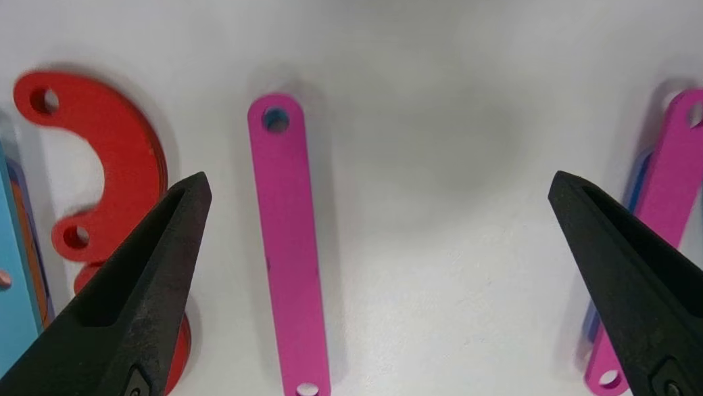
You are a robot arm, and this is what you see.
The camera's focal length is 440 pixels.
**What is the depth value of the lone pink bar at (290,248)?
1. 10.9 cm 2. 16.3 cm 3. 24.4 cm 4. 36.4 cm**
2

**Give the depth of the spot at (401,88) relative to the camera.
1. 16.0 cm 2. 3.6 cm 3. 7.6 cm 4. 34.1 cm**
1

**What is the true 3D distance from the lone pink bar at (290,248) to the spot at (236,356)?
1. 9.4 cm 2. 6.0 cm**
2

